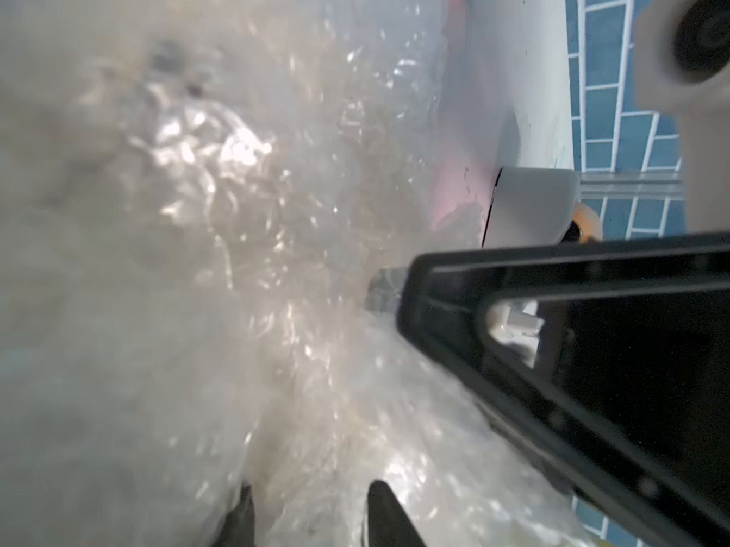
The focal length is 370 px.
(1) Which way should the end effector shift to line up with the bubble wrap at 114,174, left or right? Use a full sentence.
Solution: From the hand's current position, the bubble wrap at 114,174 is to the left.
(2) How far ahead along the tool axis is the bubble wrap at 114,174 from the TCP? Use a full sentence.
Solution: Along where the gripper points, the separation between its tips and the bubble wrap at 114,174 is 5 millimetres.
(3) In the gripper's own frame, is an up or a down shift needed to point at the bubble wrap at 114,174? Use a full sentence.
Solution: To aim directly at the bubble wrap at 114,174, the end effector must shift, in its own frame, up.
